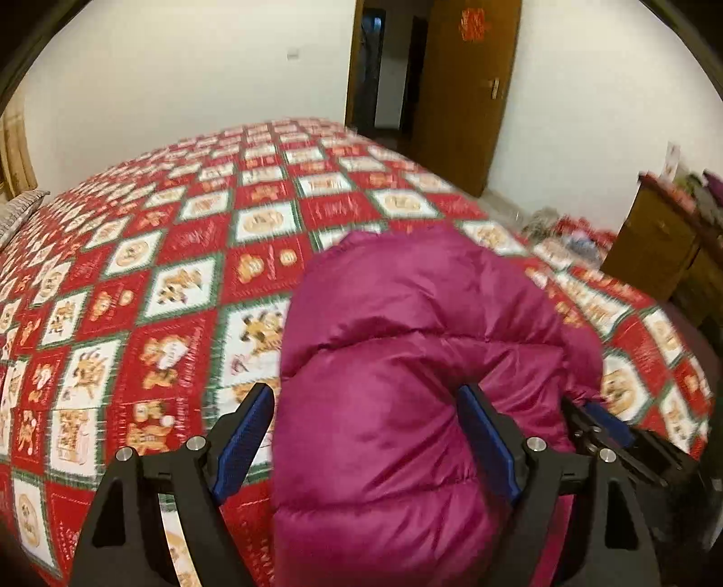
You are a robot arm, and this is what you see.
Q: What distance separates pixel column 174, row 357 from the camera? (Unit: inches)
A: 6.7in
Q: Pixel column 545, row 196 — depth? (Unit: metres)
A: 1.581m
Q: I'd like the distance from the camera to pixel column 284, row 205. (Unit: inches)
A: 12.9in
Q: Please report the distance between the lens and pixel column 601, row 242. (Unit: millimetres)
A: 1066mm
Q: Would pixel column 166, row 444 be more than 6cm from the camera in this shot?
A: Yep
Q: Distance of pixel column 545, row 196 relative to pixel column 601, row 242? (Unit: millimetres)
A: 690mm
